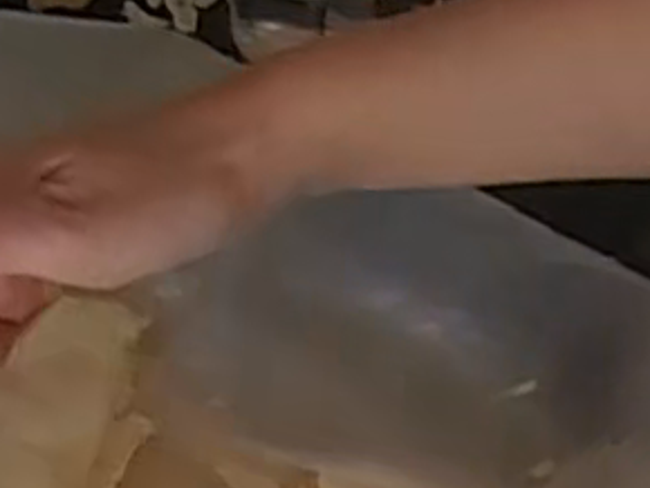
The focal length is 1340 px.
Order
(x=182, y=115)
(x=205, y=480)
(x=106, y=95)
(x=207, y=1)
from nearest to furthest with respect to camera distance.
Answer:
(x=182, y=115) < (x=205, y=480) < (x=106, y=95) < (x=207, y=1)

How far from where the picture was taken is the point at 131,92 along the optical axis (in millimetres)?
495

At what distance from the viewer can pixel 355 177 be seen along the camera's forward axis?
0.40 meters

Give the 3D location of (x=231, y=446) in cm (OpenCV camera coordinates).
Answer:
(-3.1, 6.7, 45.2)

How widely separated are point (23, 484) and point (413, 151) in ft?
0.48

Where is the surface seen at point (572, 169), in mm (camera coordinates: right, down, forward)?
(76, -23, 408)

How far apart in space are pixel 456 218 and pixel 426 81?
0.13m

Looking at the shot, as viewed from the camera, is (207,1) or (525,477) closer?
(525,477)

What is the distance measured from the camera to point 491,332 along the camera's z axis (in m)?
0.47

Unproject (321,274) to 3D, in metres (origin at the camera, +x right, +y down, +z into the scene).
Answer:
(-0.001, 0.011, 0.478)

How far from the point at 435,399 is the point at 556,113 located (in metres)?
0.13

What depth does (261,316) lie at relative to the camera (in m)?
0.48

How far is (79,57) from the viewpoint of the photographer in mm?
495

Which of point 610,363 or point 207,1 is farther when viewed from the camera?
point 207,1

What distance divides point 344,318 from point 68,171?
153 millimetres

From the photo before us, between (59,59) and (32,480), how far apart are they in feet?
0.56

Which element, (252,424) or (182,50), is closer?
(252,424)

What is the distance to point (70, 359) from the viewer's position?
406 mm

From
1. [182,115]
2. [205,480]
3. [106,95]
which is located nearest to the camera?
[182,115]

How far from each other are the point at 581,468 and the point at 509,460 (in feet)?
0.08

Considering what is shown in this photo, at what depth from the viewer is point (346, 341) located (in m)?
0.47

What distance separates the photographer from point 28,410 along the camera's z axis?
1.266 feet

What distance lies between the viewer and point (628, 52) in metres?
0.37
